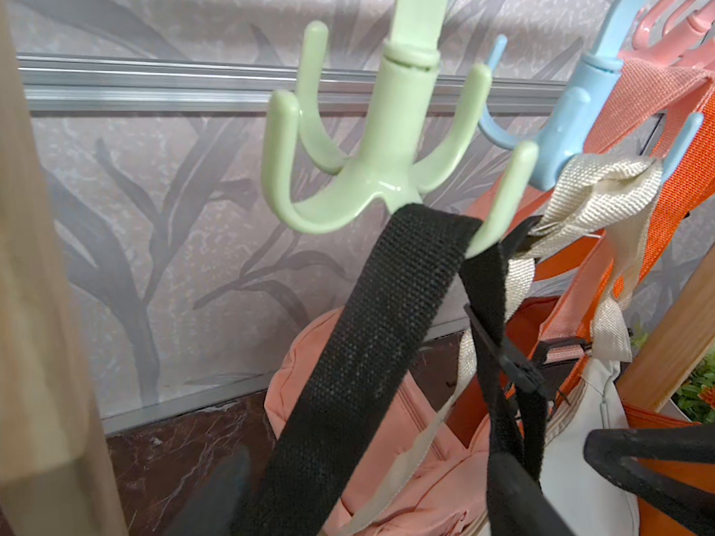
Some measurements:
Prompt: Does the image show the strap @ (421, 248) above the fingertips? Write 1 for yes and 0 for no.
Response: 1.

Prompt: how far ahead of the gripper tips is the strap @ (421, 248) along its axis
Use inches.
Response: About 1.6 in.

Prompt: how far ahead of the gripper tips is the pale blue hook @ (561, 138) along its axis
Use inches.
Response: About 4.1 in.

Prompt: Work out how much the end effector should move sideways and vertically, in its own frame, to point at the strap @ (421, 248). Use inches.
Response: Right by 0.6 in, then up by 1.2 in.

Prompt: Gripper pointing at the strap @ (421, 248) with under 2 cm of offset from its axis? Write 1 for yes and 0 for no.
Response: 0

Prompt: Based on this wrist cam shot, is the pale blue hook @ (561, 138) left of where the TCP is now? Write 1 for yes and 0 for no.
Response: 0

